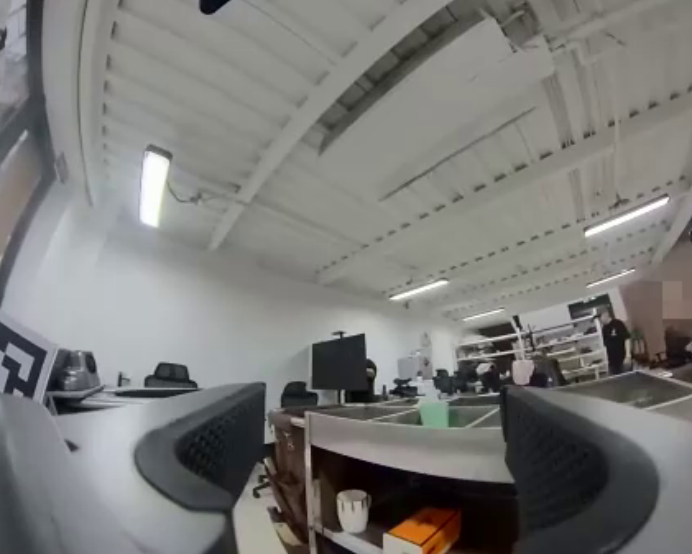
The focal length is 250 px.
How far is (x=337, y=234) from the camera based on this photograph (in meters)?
3.28

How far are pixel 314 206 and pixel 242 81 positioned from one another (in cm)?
147.6

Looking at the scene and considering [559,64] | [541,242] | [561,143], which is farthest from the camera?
[541,242]

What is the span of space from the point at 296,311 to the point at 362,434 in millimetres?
3732

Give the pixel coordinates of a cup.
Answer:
(352, 508)

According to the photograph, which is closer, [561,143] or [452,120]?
[452,120]

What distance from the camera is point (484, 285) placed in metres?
4.76

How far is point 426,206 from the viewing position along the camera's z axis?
269.0 centimetres

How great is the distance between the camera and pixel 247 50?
47.70 inches

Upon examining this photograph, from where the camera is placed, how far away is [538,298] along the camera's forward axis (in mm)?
4342

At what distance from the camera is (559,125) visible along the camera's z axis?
1464 millimetres

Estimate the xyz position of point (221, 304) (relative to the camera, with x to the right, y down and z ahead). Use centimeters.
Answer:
(-174.9, 39.9, 336.3)

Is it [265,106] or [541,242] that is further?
[541,242]

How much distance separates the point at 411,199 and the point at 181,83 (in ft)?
7.79

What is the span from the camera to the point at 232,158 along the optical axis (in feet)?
6.87

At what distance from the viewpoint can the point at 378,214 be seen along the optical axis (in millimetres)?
2858

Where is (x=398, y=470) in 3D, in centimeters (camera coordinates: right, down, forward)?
(16.1, 67.7, 73.4)

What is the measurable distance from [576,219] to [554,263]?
1.53m

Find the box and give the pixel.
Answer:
(419,536)
